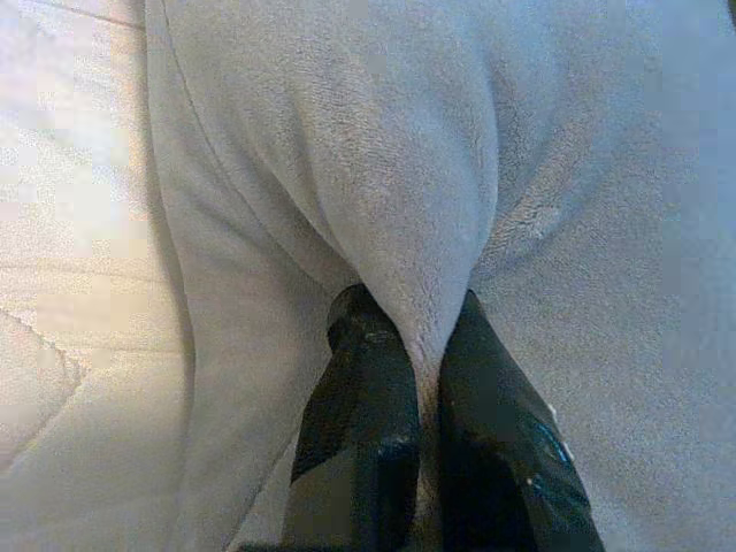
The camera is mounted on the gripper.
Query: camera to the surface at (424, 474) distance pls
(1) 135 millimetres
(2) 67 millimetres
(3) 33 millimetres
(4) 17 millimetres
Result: (2) 67 millimetres
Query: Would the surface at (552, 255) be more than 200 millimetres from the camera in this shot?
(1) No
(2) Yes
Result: (1) No
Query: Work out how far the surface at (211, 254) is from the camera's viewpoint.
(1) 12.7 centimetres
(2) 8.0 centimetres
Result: (1) 12.7 centimetres
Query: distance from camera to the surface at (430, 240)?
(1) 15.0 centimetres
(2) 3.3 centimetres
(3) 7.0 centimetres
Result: (3) 7.0 centimetres
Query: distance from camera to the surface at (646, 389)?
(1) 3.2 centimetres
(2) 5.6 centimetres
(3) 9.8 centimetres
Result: (3) 9.8 centimetres
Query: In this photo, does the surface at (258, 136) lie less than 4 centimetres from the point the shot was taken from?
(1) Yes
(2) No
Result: (2) No
